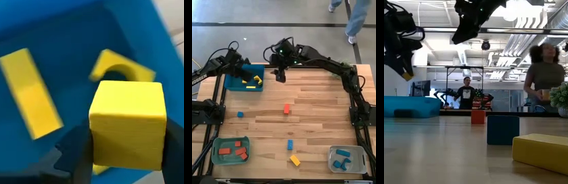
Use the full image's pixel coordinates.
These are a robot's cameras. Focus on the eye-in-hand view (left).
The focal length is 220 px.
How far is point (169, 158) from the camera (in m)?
0.08
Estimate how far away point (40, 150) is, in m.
0.23
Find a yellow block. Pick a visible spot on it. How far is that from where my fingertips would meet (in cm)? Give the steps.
Where the fingertips would meet: at (125, 129), depth ≈ 11.0 cm
Yellow block: at (127, 116), depth ≈ 8.5 cm
Forward = object depth − fingertip depth = 8.5 − 11.0 = -2.5 cm
Right of the fingertips ≈ -0.1 cm
Down from the fingertips ≈ -0.9 cm
Straight-line distance = √(forward² + right² + down²) = √((-2.5)² + (-0.1)² + (-0.9)²) = 2.7 cm
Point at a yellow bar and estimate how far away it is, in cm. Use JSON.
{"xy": [25, 92], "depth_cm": 22.1}
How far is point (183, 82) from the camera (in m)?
0.21
